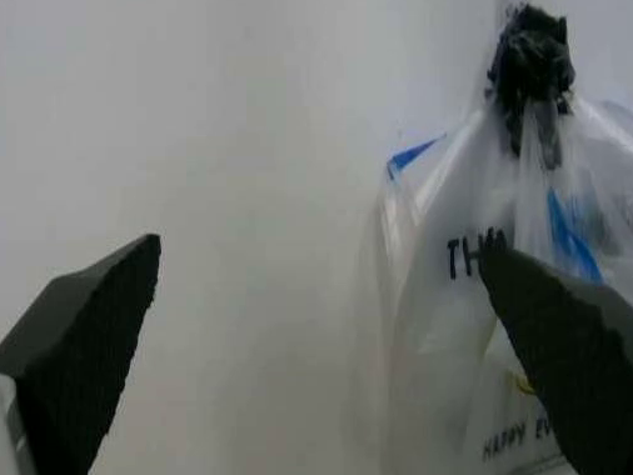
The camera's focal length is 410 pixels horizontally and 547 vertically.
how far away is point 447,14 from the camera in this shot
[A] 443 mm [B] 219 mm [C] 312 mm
[A] 443 mm
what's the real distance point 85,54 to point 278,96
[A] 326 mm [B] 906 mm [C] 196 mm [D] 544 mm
[C] 196 mm
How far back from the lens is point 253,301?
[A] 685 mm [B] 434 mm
[B] 434 mm
